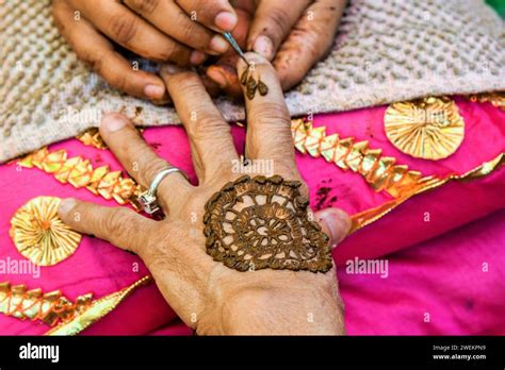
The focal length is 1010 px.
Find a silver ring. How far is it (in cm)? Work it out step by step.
Location: (152, 189)
Endpoints: (144, 211), (173, 167)
Span in pixels = √((173 - 144)² + (211 - 167)²) = 53 px
Actual span ≈ 2.0 cm
Distance = focal length · actual span / span in pixels = 1010 · 2.0 / 53 = 38.1 cm
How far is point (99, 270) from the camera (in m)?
0.39
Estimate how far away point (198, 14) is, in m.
0.39
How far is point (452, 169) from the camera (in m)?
0.41
